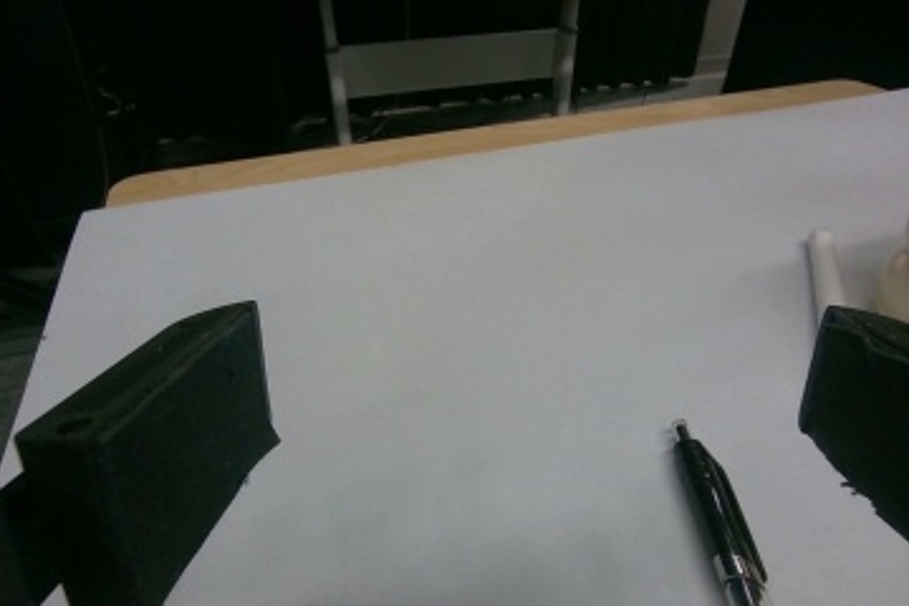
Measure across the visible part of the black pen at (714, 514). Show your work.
Physical size ≈ 1.4 cm
Edge pixels: (699, 521), (737, 506)
Size in pixels = √((737 - 699)² + (521 - 506)²) = 41 px
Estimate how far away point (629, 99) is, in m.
2.494
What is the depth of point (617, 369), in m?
0.241
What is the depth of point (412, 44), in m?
1.667
